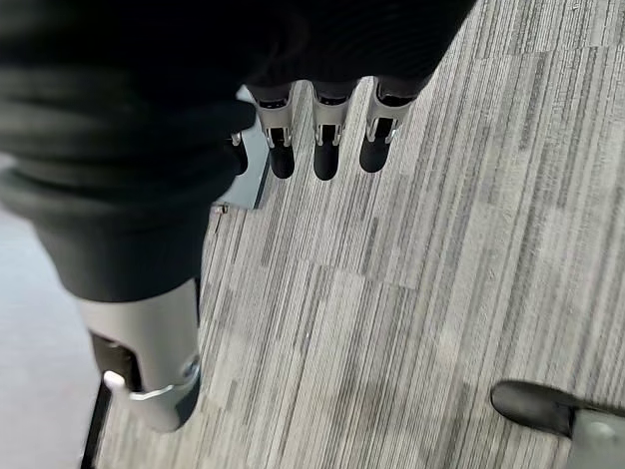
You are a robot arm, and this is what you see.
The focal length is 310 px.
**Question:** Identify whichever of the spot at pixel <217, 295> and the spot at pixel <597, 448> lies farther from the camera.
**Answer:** The spot at pixel <217, 295>

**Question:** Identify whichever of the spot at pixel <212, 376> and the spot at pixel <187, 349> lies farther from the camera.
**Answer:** The spot at pixel <212, 376>

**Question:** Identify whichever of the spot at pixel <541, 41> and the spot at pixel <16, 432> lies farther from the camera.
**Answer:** The spot at pixel <16, 432>

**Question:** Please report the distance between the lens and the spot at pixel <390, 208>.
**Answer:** 657 mm

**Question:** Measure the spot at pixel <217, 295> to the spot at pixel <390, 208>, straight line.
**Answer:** 552 mm

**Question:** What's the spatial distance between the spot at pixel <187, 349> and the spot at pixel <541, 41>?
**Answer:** 737 mm

